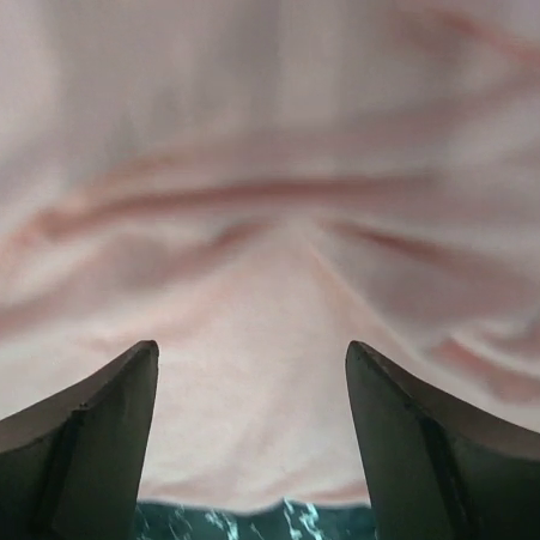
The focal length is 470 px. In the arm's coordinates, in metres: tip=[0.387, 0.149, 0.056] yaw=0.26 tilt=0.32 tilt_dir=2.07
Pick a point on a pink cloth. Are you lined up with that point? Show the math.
Pink cloth: at (253, 186)
Spot straight below the gripper: (260, 282)
Gap right in the image ≈ -0.002 m
Gap up in the image ≈ 0.041 m
Image right, in the arm's axes = (cos(yaw), sin(yaw)) = (cos(0.26), sin(0.26)) = (0.966, 0.257)
Image up, in the arm's axes = (-sin(yaw), cos(yaw)) = (-0.257, 0.966)
Move = gap right × image right + gap up × image up = -0.002 × (0.966, 0.257) + 0.041 × (-0.257, 0.966) = (-0.012, 0.039) m
Target = tip + move = (0.387, 0.149) + (-0.012, 0.039) = (0.375, 0.188) m
Length of the move = √((-0.012)² + 0.039²) = 0.041 m
Lined up (within 0.02 m)? 0.041 ≥ 0.02, so no
